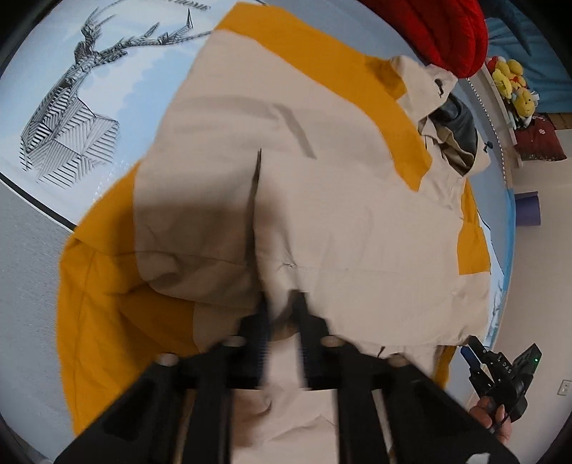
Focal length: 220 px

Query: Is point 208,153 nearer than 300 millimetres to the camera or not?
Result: Yes.
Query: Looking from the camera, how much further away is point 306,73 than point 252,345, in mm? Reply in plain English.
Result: 58 millimetres farther.
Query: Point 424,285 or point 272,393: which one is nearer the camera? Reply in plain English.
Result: Point 272,393 is nearer.
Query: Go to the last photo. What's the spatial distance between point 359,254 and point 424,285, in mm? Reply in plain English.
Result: About 121 millimetres.
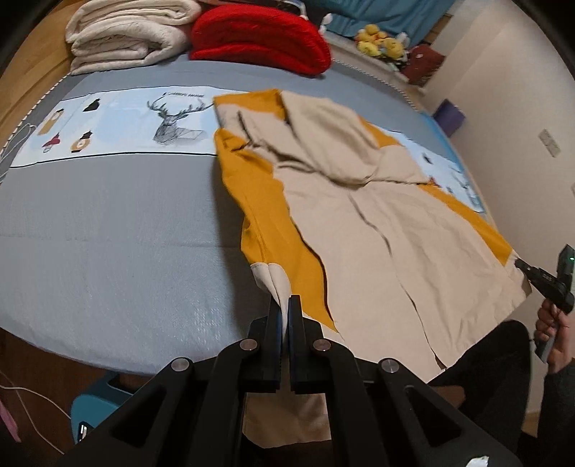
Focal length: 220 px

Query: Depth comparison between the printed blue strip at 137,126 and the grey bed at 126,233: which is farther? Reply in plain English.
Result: I'd go with the printed blue strip.
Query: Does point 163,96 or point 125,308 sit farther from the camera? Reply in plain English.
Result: Point 163,96, it's more distant.
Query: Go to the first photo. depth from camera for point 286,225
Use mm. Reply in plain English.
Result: I'd estimate 131 millimetres.
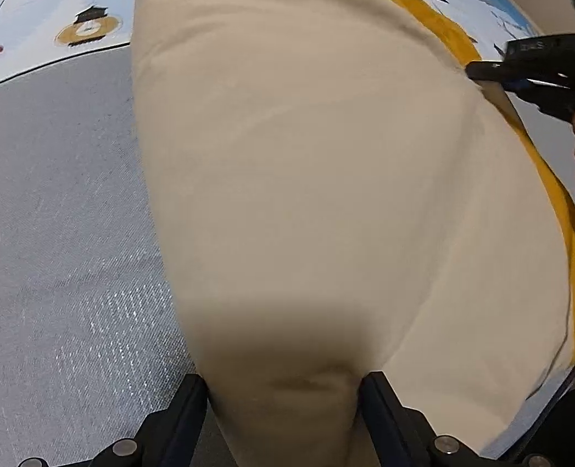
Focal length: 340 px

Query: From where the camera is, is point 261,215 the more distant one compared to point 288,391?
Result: Yes.
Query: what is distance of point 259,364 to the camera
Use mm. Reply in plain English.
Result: The camera is 113 millimetres from point 259,364.
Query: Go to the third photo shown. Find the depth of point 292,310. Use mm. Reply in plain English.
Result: Depth: 121 millimetres.
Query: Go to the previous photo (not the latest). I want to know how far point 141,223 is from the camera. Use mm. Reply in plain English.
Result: It's about 306 millimetres away.
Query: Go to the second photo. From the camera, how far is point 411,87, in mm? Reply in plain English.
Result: 1146 millimetres.
